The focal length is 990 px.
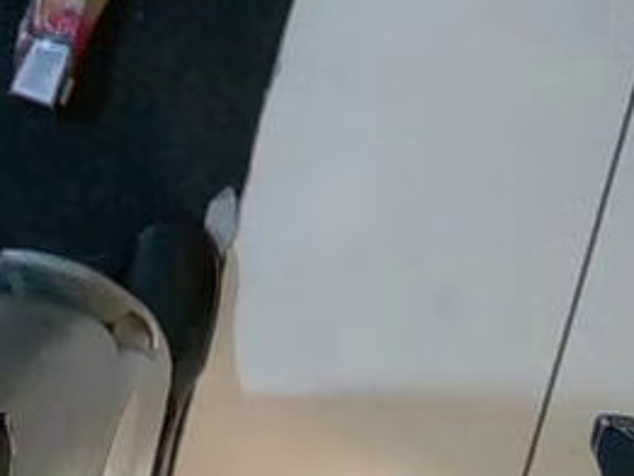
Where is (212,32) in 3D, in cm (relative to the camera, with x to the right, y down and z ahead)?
(-6.9, -13.2, 64.9)

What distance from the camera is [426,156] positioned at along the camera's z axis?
667 mm

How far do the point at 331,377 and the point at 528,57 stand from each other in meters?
0.248

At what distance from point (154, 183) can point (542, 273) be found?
0.266m

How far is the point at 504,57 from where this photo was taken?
0.668 metres

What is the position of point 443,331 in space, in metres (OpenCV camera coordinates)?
(0.085, 0.065, 0.669)

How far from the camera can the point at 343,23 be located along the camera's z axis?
66.0cm

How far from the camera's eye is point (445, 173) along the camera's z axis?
668mm

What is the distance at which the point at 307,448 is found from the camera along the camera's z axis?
2.196 ft

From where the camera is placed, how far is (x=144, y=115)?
64.8 centimetres

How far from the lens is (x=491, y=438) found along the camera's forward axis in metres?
0.673

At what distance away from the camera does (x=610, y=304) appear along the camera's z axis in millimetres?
675

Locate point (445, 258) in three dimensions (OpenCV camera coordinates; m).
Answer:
(0.085, 0.016, 0.669)

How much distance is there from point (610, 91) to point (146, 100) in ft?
0.997

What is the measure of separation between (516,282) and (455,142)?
10.2 cm

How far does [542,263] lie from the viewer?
0.672m
